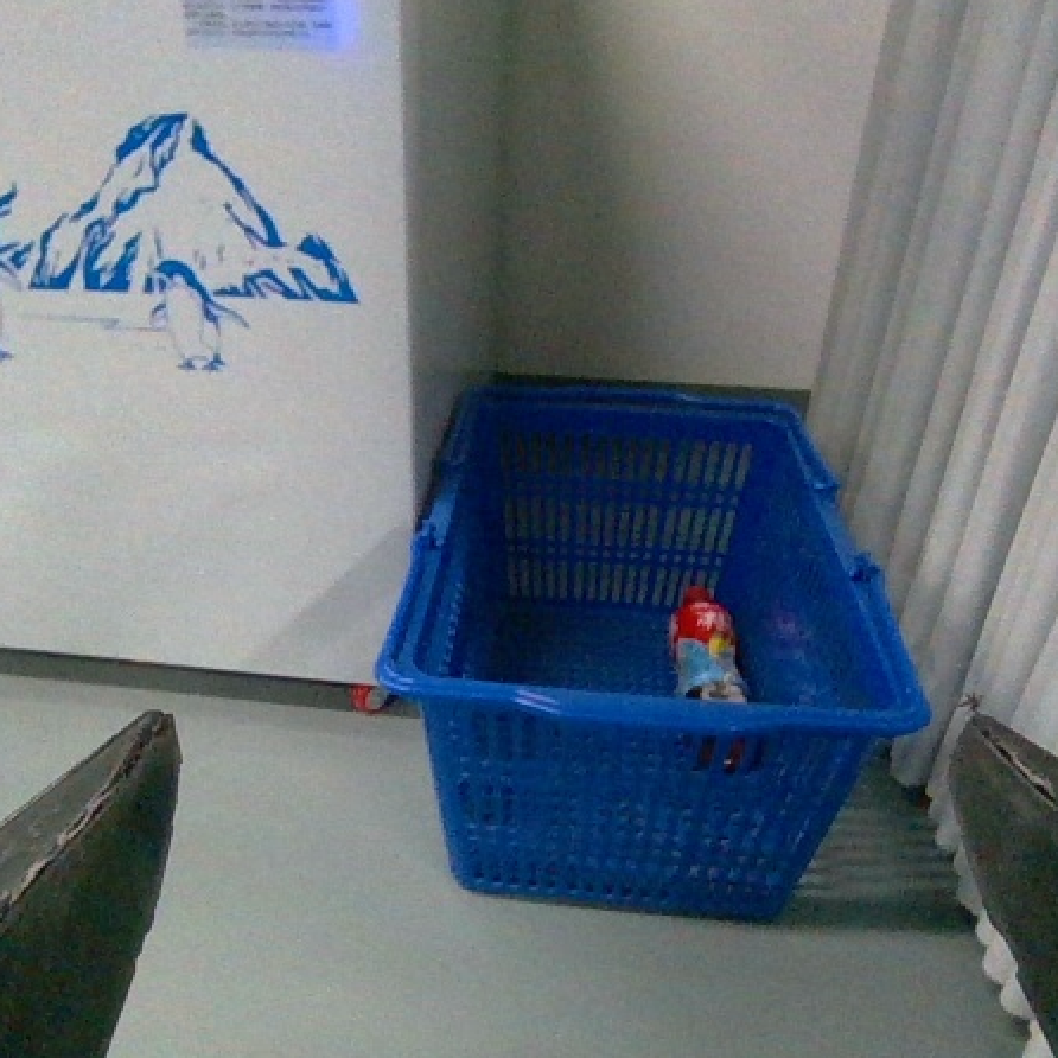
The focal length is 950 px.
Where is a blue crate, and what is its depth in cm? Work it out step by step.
Pixel: (648, 765)
Endpoints: (392, 623), (916, 675)
Span in pixels = sqrt((916 - 392)^2 + (675 - 623)^2) = 527 px
Actual span: about 32.8 cm
Depth = focal length * actual span / span in pixels = 950 * 32.8 / 527 = 59.1 cm
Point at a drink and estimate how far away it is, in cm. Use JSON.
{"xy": [700, 644], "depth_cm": 87.3}
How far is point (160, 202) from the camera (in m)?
0.625
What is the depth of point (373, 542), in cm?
74.9
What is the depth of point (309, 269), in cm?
64.2
